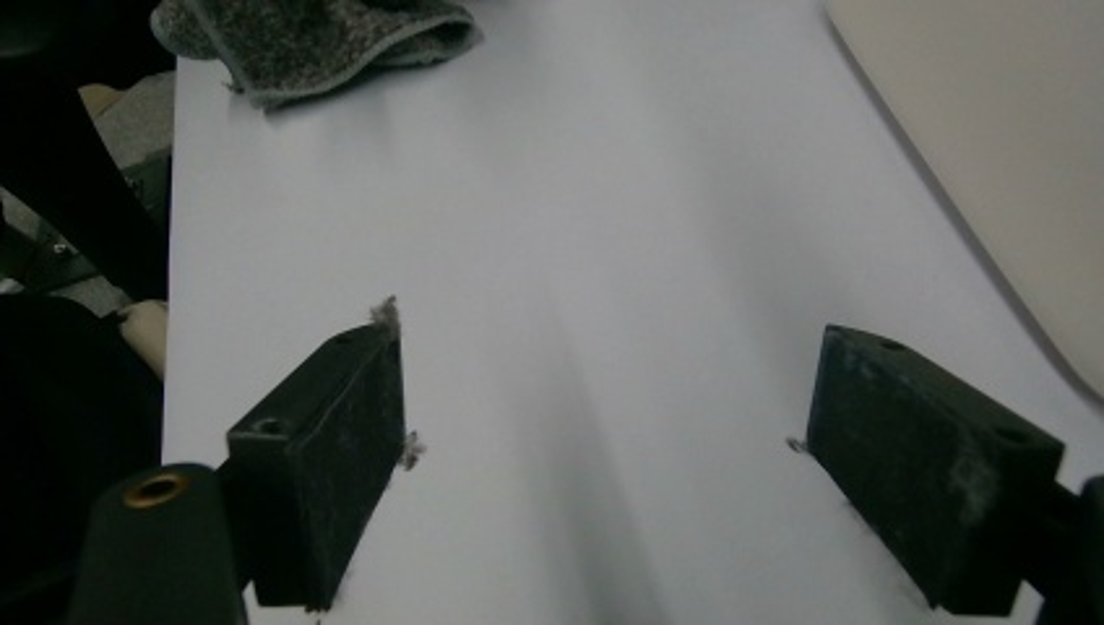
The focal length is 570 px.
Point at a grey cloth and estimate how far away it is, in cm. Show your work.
Pixel: (292, 45)
Opposite edges: (175, 53), (459, 53)
Size in the image = 459 - 175 = 284 px
Real size ≈ 14.0 cm
Distance from the camera = focal length × real size / size in the image = 570 × 14.0 / 284 = 28.1 cm
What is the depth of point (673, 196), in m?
0.23
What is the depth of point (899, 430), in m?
0.08
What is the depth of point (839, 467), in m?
0.10
